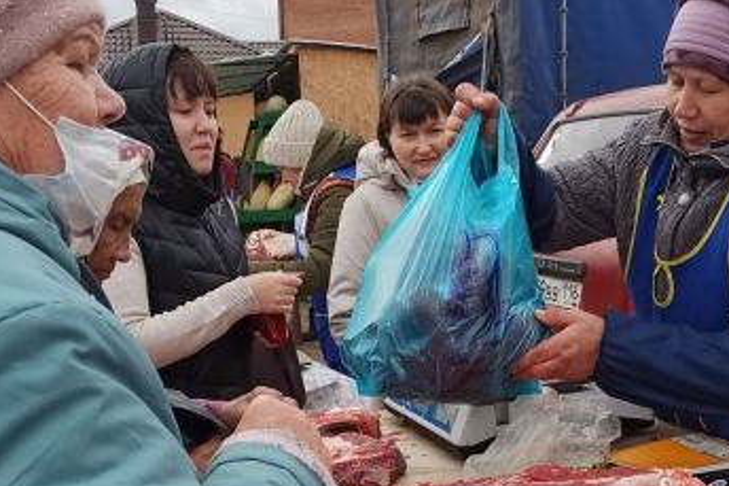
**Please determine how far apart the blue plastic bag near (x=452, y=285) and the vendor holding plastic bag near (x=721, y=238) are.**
approx. 0.42 m

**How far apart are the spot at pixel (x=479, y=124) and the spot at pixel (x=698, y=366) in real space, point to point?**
approx. 0.53 m

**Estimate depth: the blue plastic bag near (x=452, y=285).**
approx. 2.11 m

